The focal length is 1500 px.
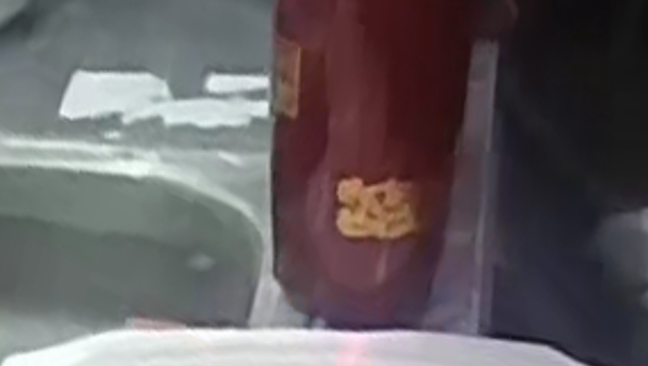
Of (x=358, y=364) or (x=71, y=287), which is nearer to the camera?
(x=358, y=364)

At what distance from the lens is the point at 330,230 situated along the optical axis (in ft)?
2.084

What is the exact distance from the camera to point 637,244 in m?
1.319

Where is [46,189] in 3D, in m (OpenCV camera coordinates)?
(-0.148, 0.004, 0.799)

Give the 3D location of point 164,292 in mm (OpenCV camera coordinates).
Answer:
(-86, 59, 815)

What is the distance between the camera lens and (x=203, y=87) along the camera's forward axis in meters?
0.935

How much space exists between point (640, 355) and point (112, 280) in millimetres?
577

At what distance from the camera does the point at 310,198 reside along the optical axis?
0.634 meters

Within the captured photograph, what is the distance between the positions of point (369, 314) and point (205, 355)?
3.56 inches

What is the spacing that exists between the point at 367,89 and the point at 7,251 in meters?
0.255

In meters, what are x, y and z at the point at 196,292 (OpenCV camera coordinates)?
(-0.069, 0.059, 0.811)

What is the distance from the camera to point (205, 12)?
986 millimetres

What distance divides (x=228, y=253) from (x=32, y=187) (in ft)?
0.364

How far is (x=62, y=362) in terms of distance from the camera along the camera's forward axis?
0.599m

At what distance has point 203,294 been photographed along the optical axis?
31.92 inches

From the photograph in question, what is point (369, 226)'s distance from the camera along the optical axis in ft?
2.054

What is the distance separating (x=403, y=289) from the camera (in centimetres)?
65.2

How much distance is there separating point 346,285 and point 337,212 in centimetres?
4.1
